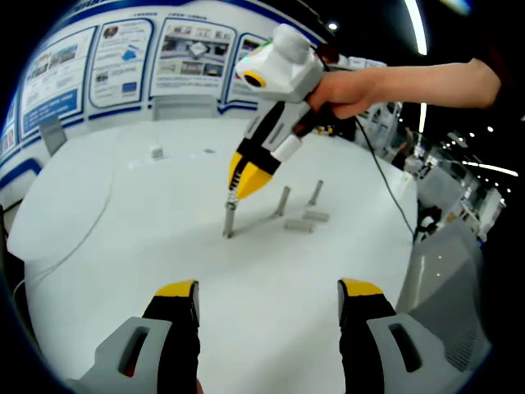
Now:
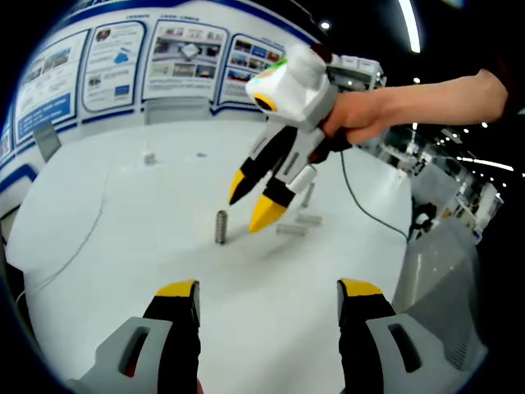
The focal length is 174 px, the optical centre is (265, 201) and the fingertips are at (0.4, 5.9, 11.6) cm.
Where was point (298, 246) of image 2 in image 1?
[304, 243]
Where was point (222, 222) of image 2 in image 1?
[230, 215]
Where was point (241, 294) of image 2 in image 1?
[245, 288]
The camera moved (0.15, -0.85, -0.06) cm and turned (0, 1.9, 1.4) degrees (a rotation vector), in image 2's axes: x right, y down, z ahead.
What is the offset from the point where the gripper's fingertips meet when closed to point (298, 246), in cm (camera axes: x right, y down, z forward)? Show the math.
Same point in image 1: (304, 243)
Lens distortion: small
Corrected for the turn = (304, 243) rotated by (0, -1.9, -1.4) degrees = (299, 242)
Parallax in y = 242 - 246 = -4 px, too small to triangulate
Depth by eye ≈ 27.9 cm
Right of the camera ≈ 5.4 cm
Down from the camera ≈ 7.6 cm
From the fingertips = (right, down, depth) - fingertips = (5.4, 7.6, 27.9) - (0.4, 5.9, 11.6) = (5.0, 1.7, 16.3) cm
If I closed now, would that point be between the fingertips? no
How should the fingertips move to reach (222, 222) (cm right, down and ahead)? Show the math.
Same point in image 1: (230, 215)
Lens distortion: small
Corrected for the turn = (230, 215) rotated by (0, -1.9, -1.4) degrees = (224, 216)
Parallax in y = 216 - 222 = -6 px, too small to triangulate
Depth by eye ≈ 22.6 cm
Right of the camera ≈ -5.7 cm
Down from the camera ≈ 2.9 cm
From the fingertips = (right, down, depth) - fingertips = (-5.7, 2.9, 22.6) - (0.4, 5.9, 11.6) = (-6.1, -3.0, 11.0) cm
If I closed now, would that point be between the fingertips? no
